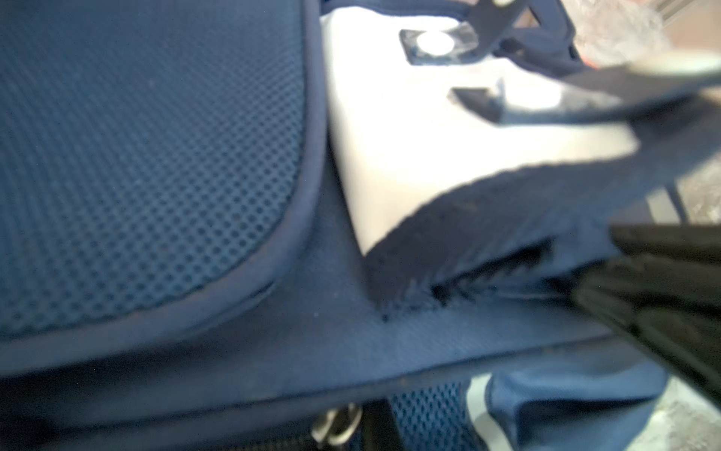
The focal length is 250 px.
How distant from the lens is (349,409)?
0.070 metres

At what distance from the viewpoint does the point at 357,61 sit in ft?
0.268

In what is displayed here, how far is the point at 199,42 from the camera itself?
0.214 ft

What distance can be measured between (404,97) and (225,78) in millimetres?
47

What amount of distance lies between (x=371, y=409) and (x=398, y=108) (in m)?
0.078

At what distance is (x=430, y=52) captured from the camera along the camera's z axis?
0.091m

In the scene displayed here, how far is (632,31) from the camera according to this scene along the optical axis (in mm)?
356

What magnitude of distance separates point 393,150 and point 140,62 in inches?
2.51

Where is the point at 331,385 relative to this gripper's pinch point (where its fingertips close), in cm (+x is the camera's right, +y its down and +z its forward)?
(-0.4, -1.8, -3.7)

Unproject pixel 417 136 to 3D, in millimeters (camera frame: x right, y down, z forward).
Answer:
(16, -22, 62)

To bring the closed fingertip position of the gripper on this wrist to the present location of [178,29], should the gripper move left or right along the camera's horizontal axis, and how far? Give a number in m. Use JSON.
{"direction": "left", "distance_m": 0.045}

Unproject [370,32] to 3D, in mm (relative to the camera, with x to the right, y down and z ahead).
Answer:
(6, -68, 92)

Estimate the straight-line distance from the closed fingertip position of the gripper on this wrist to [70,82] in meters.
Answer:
0.109

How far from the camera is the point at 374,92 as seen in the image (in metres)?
0.074

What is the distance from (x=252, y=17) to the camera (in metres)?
0.071

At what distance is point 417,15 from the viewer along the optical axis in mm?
103

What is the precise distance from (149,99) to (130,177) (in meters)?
0.019

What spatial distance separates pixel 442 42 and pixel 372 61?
0.033m

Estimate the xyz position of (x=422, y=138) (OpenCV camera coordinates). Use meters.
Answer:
(0.017, -0.021, 0.061)

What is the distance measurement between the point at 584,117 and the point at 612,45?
17.66 inches

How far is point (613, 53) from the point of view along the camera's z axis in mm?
326
